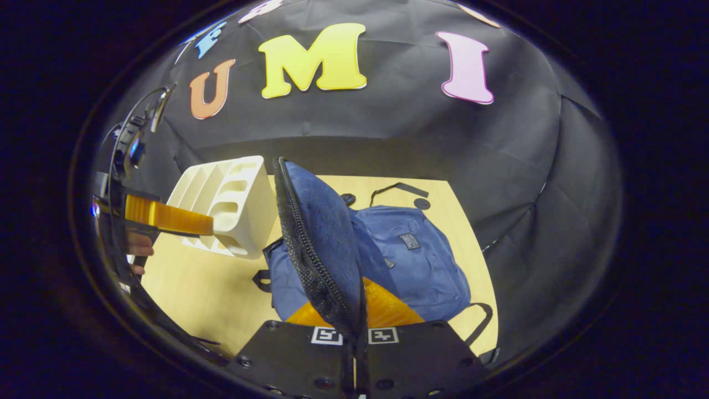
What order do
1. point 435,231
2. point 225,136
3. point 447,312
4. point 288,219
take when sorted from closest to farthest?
point 288,219 → point 447,312 → point 435,231 → point 225,136

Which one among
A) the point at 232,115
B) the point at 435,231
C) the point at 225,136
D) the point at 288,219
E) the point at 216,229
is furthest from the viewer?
the point at 225,136

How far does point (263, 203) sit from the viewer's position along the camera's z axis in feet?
1.531

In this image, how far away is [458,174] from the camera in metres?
0.586

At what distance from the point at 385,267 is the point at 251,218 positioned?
1.093ft

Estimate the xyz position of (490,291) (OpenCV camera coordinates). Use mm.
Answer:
(349, 214, 319)

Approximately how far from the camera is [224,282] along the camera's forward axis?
37.3 centimetres

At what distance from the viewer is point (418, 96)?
39.9 centimetres

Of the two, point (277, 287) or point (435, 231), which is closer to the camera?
point (277, 287)

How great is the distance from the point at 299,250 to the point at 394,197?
567mm

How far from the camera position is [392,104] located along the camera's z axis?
17.39 inches

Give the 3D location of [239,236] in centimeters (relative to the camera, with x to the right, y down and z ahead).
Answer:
(-25.5, 5.2, 35.8)

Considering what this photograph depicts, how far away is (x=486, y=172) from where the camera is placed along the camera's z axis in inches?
20.30

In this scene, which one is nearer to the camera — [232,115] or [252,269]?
[252,269]

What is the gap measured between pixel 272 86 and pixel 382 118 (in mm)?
416

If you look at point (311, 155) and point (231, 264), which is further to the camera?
point (311, 155)

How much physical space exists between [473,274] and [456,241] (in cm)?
12.4

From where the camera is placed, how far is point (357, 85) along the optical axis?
1.361 feet

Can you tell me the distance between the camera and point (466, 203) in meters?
0.642

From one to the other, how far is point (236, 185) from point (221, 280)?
30.3 centimetres

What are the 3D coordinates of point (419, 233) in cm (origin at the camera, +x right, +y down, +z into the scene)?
(15.8, 4.4, 40.4)

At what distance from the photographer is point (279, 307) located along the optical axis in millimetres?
308

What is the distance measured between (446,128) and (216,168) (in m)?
0.726
